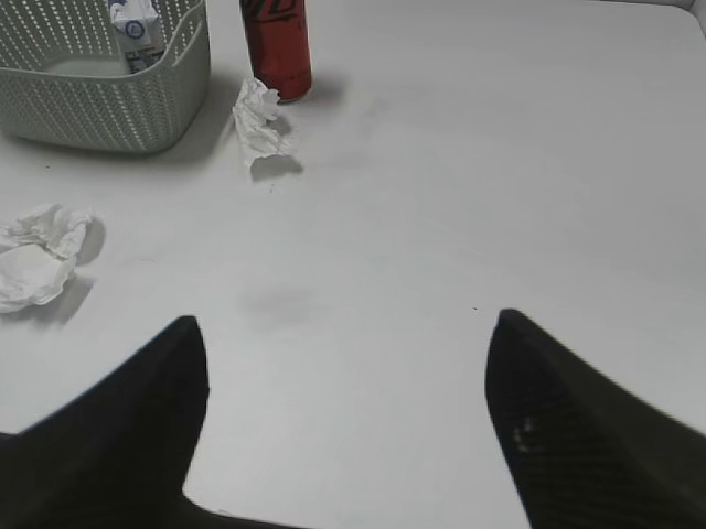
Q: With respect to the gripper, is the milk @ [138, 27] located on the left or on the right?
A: left
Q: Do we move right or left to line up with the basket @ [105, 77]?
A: left
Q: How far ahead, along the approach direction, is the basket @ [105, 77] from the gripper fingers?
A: 33.5 centimeters
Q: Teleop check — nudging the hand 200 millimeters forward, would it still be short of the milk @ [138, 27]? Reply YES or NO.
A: YES
